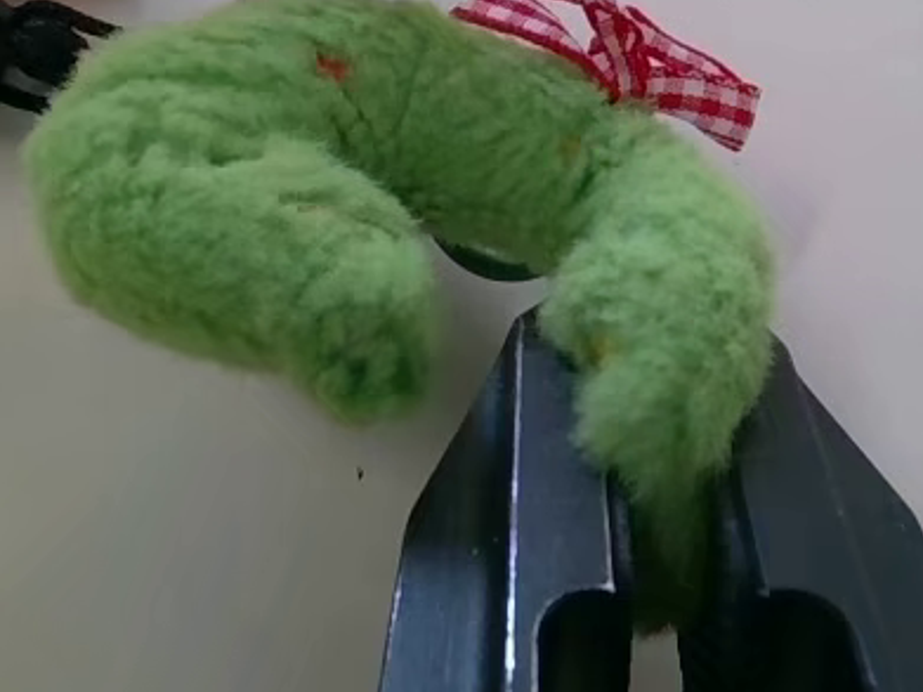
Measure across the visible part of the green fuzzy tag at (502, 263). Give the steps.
True span: about 6.1 cm
Opposite edges: (72, 78), (764, 376)
Apparent span = sqrt((764 - 72)^2 + (376 - 78)^2) = 753 px
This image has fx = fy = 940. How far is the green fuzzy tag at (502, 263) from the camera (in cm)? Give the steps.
Depth = focal length * true span / apparent span = 940 * 6.1 / 753 = 7.6 cm
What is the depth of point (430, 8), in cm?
9.8
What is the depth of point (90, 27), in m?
0.136
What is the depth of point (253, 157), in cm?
7.7
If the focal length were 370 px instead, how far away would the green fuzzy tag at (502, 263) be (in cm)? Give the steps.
Depth = focal length * true span / apparent span = 370 * 6.1 / 753 = 3.0 cm
